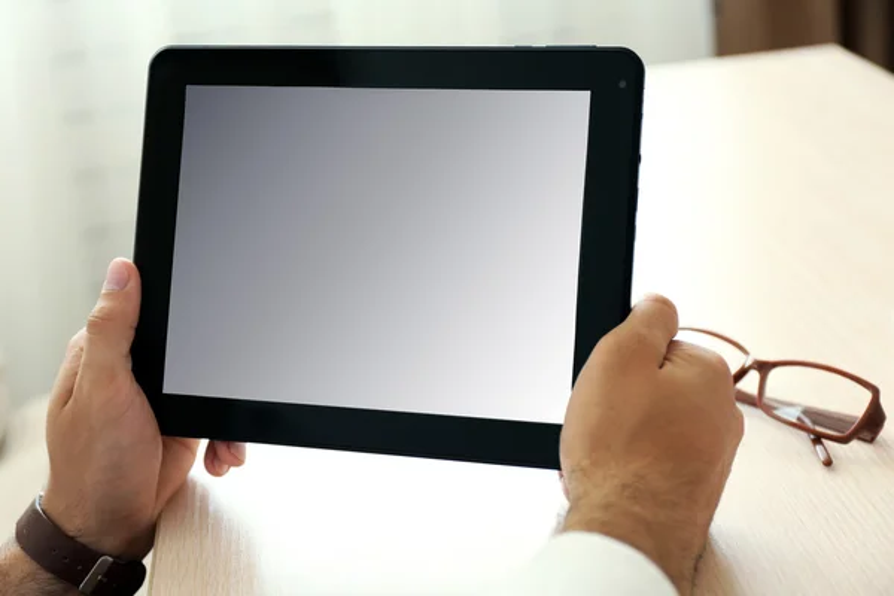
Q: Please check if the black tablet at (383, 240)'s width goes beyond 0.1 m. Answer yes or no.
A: Yes
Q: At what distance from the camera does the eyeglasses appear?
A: Approx. 0.904 m
